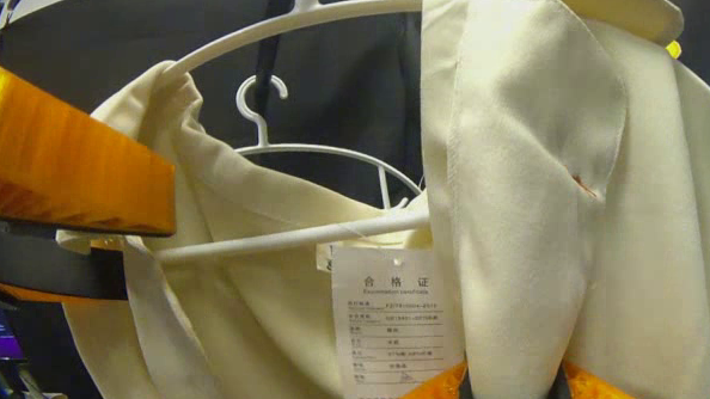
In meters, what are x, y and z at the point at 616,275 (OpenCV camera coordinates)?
(0.086, 0.031, 0.104)

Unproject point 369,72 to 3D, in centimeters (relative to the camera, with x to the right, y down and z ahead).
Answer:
(2.2, -44.3, 113.9)

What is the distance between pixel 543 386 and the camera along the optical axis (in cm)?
9.0

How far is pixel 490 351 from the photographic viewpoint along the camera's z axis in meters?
0.095

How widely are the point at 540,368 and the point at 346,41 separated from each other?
1216 millimetres

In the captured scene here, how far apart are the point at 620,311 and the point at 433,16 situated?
5.79 inches

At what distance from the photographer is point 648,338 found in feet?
0.317

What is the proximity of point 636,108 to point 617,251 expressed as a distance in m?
0.067

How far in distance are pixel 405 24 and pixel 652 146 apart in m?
1.203

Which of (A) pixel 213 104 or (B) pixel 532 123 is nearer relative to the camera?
(B) pixel 532 123

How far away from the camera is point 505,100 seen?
0.345 feet

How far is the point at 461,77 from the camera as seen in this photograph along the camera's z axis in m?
0.117

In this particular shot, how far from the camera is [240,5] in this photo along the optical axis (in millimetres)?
1027

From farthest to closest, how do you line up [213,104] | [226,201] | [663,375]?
1. [213,104]
2. [226,201]
3. [663,375]

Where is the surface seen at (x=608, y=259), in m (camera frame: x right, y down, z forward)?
(0.084, 0.024, 0.106)

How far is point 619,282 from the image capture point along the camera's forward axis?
10.4cm

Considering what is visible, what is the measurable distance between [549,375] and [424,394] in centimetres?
3.9

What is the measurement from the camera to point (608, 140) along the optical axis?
110 millimetres

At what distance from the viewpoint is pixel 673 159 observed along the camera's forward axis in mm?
106

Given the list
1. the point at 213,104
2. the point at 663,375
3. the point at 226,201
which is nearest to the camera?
the point at 663,375

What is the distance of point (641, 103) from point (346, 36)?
3.820ft

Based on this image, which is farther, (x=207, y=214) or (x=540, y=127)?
(x=207, y=214)

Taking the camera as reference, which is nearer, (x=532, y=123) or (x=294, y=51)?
(x=532, y=123)
